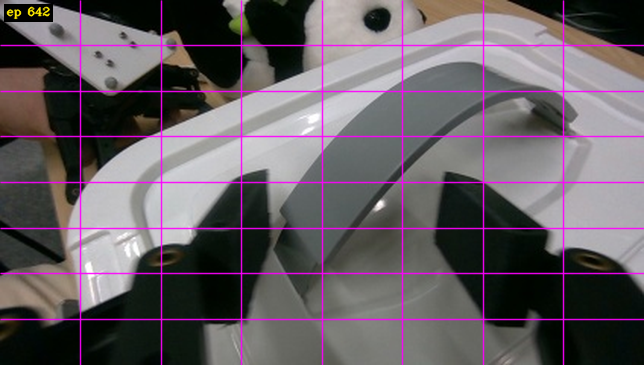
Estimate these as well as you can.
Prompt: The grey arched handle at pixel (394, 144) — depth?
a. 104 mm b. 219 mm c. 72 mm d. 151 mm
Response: a

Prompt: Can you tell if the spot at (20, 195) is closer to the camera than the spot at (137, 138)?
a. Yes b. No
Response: b

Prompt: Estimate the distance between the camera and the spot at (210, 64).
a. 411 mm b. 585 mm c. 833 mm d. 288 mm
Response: d

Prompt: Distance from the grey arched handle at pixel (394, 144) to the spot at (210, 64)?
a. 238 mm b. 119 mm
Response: a

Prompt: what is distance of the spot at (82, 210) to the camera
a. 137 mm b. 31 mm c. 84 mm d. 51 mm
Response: a

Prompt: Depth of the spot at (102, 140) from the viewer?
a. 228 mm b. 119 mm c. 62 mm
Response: a

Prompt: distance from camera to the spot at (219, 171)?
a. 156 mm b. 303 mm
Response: a

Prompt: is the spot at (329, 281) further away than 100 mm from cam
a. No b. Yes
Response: b

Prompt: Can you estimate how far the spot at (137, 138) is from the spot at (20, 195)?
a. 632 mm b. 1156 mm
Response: b

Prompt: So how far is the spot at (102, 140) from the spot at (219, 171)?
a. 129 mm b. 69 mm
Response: a

